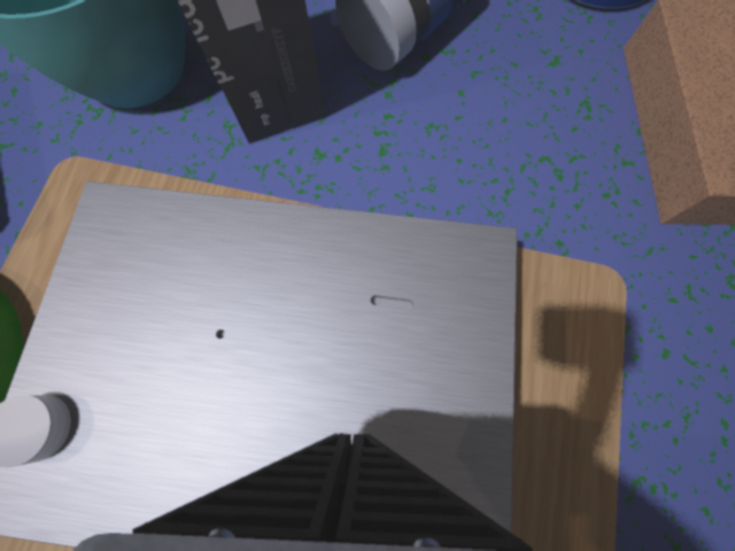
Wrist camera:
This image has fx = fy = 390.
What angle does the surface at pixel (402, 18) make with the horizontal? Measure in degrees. 56 degrees
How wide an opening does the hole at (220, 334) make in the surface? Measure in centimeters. 0.4 centimetres
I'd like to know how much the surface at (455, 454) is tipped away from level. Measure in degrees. 0 degrees
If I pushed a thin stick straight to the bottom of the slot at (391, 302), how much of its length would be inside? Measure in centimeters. 0.5 centimetres
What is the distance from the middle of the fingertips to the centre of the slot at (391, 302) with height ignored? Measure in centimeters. 5.9 centimetres
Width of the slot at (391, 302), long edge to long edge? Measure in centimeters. 0.5 centimetres
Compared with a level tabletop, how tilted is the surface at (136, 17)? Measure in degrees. 86 degrees
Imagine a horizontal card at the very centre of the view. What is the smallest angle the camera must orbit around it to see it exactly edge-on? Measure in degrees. 73 degrees
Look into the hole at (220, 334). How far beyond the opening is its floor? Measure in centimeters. 0.5 centimetres
